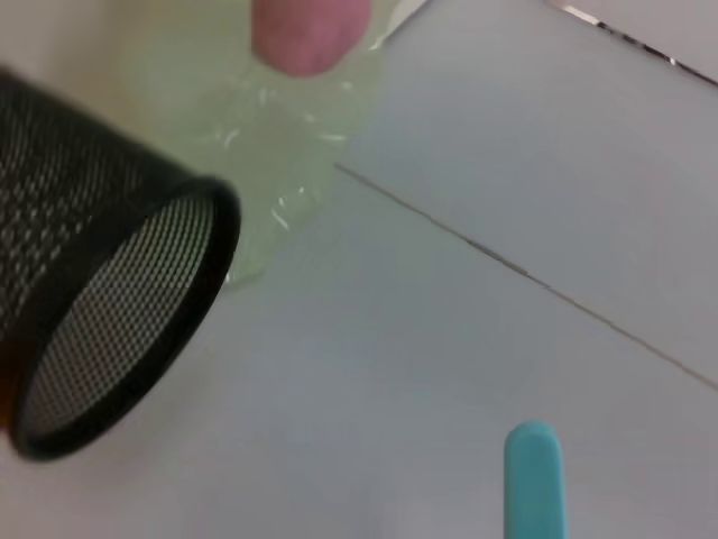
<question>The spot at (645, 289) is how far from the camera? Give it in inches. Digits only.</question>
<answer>19.2</answer>
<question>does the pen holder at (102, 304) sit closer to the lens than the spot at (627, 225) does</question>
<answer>yes</answer>
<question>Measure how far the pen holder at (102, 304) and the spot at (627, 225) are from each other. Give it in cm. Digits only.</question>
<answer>43.4</answer>
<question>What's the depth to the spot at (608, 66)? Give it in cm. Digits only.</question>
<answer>67.7</answer>
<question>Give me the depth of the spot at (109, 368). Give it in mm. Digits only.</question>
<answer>199</answer>
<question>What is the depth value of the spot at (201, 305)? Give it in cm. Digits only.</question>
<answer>21.0</answer>
